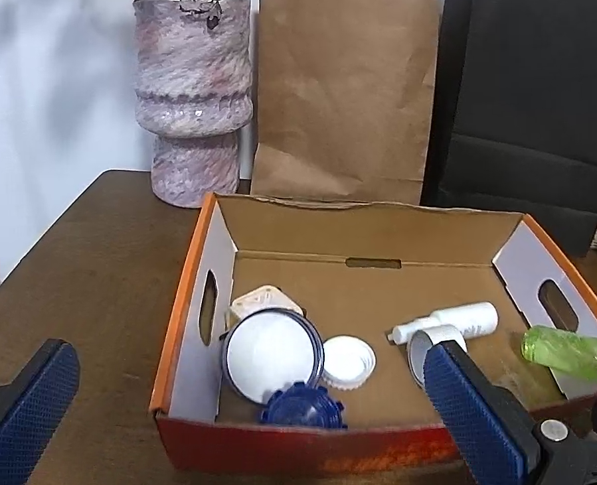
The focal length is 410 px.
Operator: From the camera's viewpoint, is the spot at pixel <312, 412> closer in than the spot at pixel <30, 426>? Write 1 for yes and 0 for no.
Robot: 0
Operator: Could you estimate how far the spot at pixel <566, 338> is from the camera (centimeters)?
Robot: Somewhere near 26.8 centimetres.
Operator: Compute the depth of the spot at pixel <316, 129> in camera coordinates. Use centimeters.
Robot: It's 45.1 centimetres away.
Operator: What's the distance to the spot at pixel <412, 126> from the camera position (centimeters)?
Robot: Its depth is about 43.7 centimetres.
Operator: please estimate depth for the spot at pixel <67, 36>
Use centimeters.
Robot: That's 44.5 centimetres.
Operator: the camera and the spot at pixel <7, 115> more than 100 centimetres apart? Write 1 for yes and 0 for no.
Robot: 0
